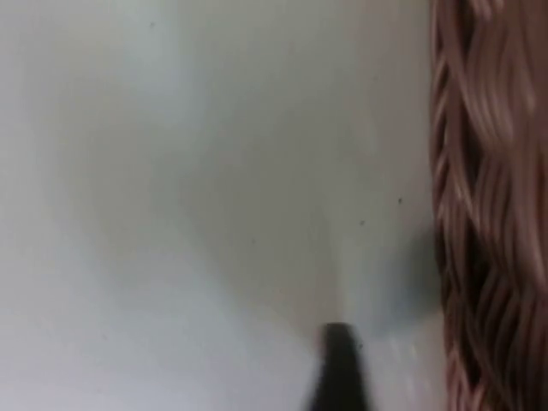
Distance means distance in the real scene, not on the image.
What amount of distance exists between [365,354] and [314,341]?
0.015 metres

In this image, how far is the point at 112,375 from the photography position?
0.121m

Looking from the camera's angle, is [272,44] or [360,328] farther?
[360,328]

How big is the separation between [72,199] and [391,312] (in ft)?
0.267

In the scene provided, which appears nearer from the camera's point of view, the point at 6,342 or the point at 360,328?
the point at 6,342

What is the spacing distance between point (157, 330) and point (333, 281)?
43 mm

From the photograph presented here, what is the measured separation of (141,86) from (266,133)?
0.093 ft

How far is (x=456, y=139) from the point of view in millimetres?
112

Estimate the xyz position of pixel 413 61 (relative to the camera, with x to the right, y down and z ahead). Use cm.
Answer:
(3.1, -3.6, 12.2)

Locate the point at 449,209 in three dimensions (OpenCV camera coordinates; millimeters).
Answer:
(40, -1, 122)

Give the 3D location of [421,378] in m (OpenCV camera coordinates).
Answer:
(0.039, 0.044, 0.141)

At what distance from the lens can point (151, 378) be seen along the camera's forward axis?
4.84 inches

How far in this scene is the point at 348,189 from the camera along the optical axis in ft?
0.410

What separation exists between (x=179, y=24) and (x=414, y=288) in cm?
8.5

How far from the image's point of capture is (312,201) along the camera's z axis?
12.3 cm

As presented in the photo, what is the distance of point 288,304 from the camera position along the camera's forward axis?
12.7cm

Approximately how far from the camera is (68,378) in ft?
0.388

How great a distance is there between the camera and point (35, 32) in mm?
103

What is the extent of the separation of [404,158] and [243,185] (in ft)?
0.130

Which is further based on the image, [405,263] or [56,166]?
[405,263]

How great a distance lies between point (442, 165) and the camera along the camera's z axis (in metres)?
0.120
